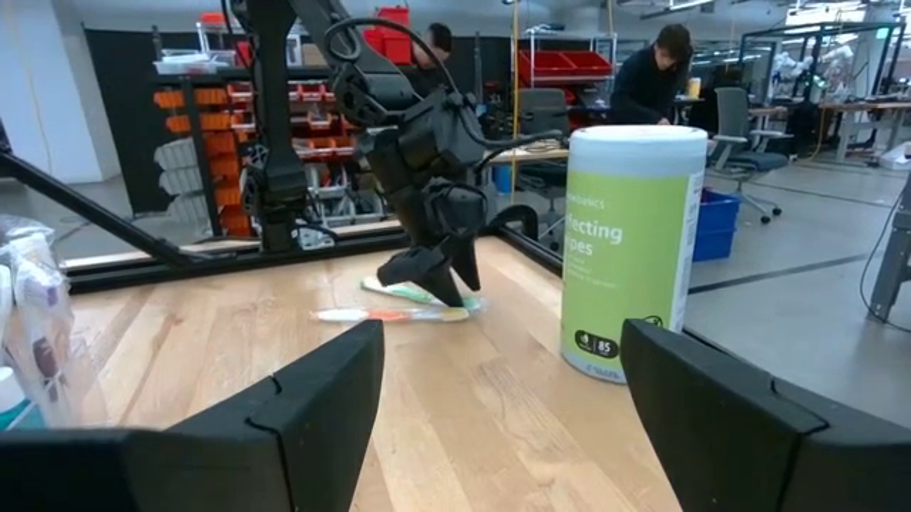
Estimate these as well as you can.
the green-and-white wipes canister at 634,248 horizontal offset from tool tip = Right: 13 cm
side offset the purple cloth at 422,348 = Purple cloth not visible
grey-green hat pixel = Can't see any grey-green hat
